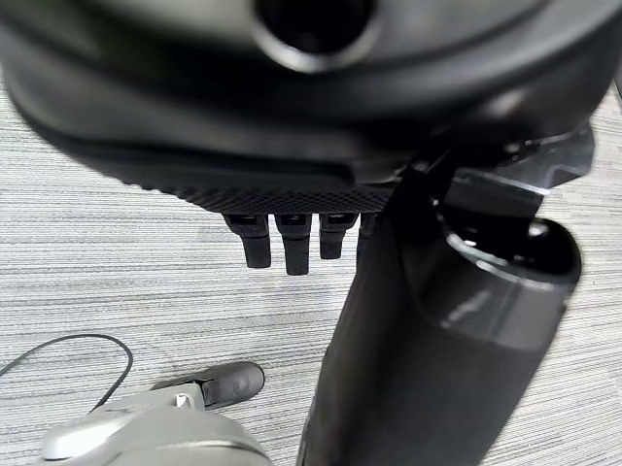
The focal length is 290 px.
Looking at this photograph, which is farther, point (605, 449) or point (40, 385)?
point (605, 449)

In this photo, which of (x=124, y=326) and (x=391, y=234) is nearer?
(x=391, y=234)

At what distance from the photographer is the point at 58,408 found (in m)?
0.510

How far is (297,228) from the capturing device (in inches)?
5.56

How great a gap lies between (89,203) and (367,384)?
69.3 centimetres

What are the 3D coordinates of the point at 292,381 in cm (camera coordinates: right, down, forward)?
(-6.7, 27.8, 60.0)

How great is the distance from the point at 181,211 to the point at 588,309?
3.999 ft

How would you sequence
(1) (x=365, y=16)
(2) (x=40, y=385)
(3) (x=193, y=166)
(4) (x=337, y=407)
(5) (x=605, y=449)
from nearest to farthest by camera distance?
(1) (x=365, y=16) < (3) (x=193, y=166) < (4) (x=337, y=407) < (2) (x=40, y=385) < (5) (x=605, y=449)

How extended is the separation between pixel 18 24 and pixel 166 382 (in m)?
0.636

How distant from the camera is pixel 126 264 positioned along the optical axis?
567mm

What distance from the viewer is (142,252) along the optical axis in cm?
57.6

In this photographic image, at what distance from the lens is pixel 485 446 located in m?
0.066

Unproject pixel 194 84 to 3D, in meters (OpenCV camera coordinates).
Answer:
(-0.020, -0.024, 0.045)

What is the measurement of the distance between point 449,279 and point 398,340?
0.017 m

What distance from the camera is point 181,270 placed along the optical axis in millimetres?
583

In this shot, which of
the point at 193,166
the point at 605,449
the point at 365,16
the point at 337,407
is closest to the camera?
the point at 365,16

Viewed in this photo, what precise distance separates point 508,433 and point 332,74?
997mm

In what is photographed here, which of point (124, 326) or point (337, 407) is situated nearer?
point (337, 407)

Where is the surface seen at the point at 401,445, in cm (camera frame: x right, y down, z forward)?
(1.8, 4.7, 6.9)

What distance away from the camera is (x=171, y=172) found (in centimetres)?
6.2

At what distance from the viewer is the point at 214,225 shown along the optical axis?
1.992 ft

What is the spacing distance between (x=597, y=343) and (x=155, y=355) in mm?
1249

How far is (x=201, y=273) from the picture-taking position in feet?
1.934
